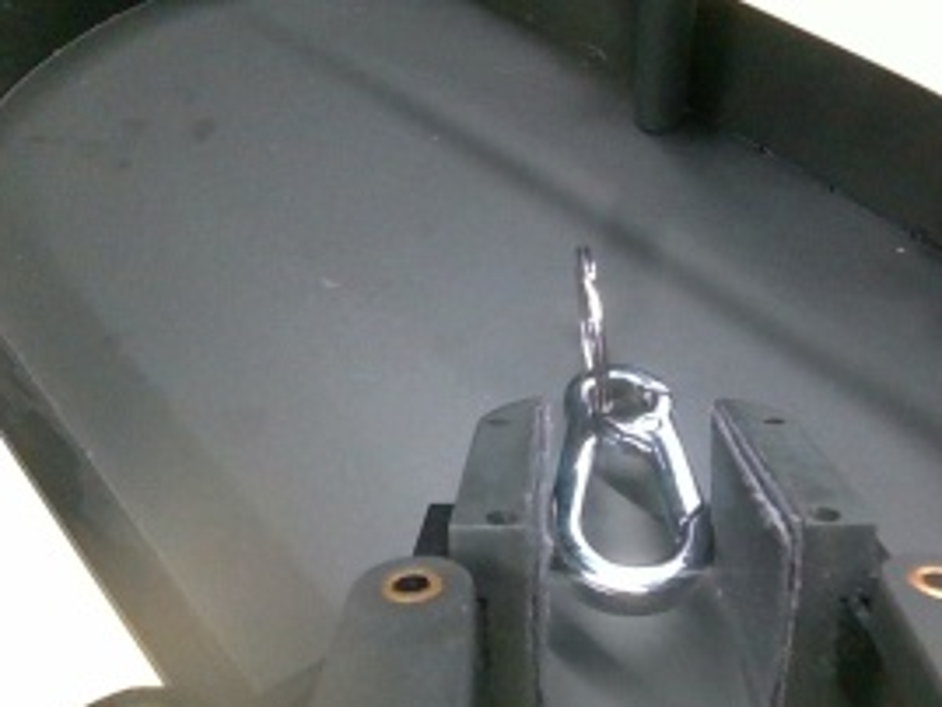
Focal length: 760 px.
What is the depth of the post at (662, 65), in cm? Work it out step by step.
Actual span ≈ 1.3 cm
Opposite edges: (631, 64), (687, 67)
Apparent span = √((687 − 631)² + (67 − 64)²) = 56 px
Depth = focal length × actual span ÷ apparent span = 760 × 1.3 ÷ 56 = 17.6 cm
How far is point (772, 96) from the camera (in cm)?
16.4
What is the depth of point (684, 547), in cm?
10.3
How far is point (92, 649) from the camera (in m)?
0.12
